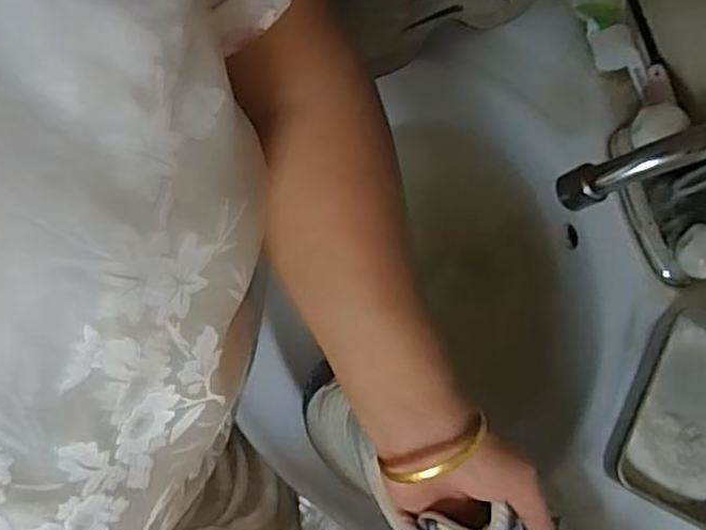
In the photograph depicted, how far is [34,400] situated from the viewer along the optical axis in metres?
0.186

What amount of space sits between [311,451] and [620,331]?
263 millimetres

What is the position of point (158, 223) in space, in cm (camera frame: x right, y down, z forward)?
(-5.4, -1.1, 19.1)

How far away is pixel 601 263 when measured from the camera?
1.901 feet

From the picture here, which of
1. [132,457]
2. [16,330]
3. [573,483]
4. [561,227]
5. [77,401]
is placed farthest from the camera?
[561,227]

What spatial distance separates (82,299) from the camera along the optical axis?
18.1 centimetres

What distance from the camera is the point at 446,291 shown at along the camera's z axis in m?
0.636

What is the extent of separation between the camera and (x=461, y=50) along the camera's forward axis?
588mm

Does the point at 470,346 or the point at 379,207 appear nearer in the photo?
the point at 379,207

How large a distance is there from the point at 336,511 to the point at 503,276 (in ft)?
0.809

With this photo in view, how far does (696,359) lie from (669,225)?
10.6cm

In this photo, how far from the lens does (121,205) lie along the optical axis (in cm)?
17.8

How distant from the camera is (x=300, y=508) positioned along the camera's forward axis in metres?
1.163

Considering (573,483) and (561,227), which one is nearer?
(573,483)

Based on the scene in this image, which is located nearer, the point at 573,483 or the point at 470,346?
the point at 573,483

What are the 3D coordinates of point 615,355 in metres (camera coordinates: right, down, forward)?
(0.208, 0.071, 0.560)

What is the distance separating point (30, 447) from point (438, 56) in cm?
49.1

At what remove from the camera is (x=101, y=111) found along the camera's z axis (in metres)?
0.163

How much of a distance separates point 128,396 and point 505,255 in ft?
1.489

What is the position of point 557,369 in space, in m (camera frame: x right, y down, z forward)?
(0.169, 0.086, 0.580)

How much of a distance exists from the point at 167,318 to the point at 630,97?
0.497 meters

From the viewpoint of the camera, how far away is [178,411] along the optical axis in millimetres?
247

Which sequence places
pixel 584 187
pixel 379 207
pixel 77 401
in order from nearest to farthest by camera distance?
pixel 77 401, pixel 379 207, pixel 584 187
